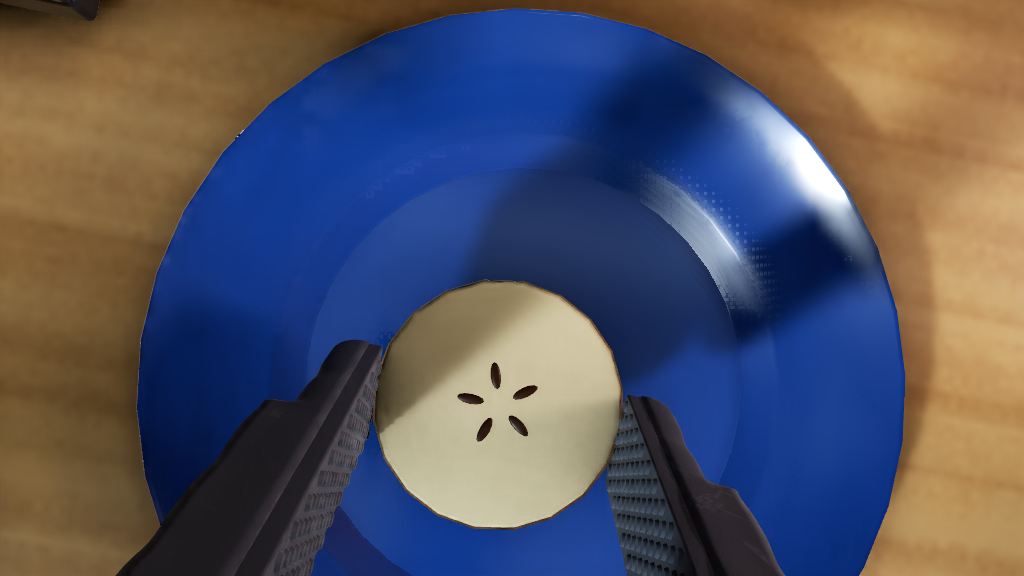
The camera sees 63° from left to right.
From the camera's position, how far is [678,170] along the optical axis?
23.9 cm

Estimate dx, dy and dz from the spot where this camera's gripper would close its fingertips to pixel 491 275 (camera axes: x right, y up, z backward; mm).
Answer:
(-2, 35, -36)

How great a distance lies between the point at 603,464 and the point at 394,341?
0.059 m

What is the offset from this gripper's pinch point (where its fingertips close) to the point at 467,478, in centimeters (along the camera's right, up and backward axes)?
(-0.7, -1.5, 0.5)

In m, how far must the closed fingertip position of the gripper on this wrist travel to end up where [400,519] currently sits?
0.056

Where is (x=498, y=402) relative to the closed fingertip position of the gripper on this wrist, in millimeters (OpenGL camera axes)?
(1, 4, 4)

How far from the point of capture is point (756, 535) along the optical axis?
0.143m

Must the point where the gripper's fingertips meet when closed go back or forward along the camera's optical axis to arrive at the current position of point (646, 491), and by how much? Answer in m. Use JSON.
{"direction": "back", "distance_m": 0.042}

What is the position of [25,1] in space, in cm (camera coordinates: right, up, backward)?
(-13.2, 7.7, -22.7)

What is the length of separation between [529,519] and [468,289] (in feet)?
0.188

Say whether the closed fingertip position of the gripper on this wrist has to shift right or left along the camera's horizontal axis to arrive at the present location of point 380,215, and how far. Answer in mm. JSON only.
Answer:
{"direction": "left", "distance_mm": 34}

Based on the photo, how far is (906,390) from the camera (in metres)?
0.252

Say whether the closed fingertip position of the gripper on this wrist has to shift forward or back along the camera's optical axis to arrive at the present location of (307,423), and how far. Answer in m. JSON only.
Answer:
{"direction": "back", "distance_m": 0.058}

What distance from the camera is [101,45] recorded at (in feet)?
0.794

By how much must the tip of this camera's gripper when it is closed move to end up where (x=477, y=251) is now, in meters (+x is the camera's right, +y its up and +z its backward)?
(-0.006, 0.042, -0.035)

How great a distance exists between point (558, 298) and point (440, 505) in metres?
0.057

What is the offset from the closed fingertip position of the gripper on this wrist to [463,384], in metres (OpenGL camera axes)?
(-0.008, 0.008, 0.004)

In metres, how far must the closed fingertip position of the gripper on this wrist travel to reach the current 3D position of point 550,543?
0.057

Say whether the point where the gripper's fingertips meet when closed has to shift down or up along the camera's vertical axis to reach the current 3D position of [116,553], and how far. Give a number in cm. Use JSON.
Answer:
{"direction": "down", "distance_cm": 4.5}

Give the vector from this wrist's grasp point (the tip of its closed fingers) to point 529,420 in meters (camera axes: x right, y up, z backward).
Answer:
(0.008, -0.001, 0.004)
